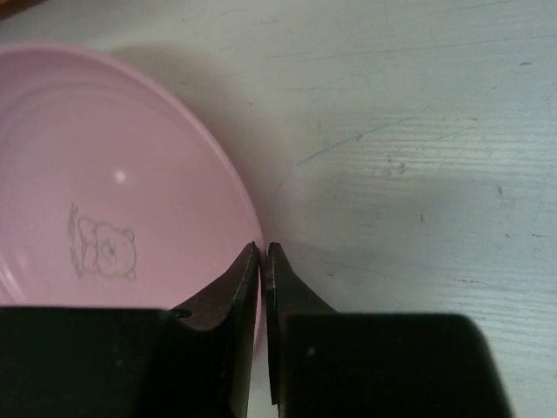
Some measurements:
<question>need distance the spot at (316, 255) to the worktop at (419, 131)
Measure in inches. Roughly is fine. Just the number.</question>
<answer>3</answer>
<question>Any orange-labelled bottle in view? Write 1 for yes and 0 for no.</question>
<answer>0</answer>
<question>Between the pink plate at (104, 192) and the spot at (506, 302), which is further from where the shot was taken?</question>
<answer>pink plate at (104, 192)</answer>
